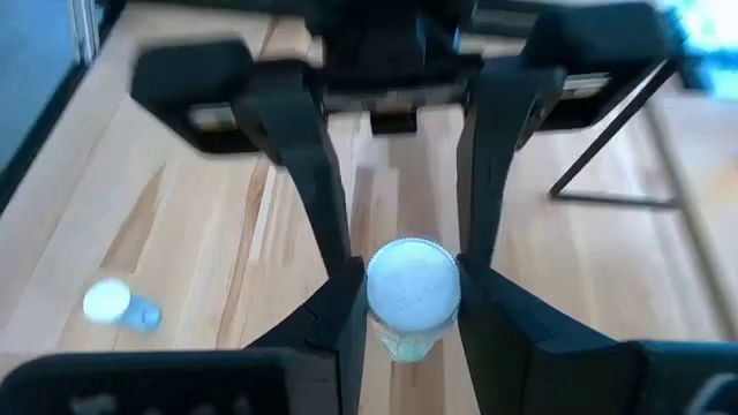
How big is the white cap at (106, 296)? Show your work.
True size ≈ 2.9 cm
Endpoints: (106, 279), (106, 323)
Size in the image = 323 - 279 = 44 px
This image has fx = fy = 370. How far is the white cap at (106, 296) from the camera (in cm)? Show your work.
Depth = focal length · true size / size in the image = 370 · 2.9 / 44 = 24.4 cm
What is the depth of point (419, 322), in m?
0.093
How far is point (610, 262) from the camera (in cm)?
35.7
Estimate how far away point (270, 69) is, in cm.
13.4
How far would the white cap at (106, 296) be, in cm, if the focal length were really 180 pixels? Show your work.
Depth = focal length · true size / size in the image = 180 · 2.9 / 44 = 11.9 cm
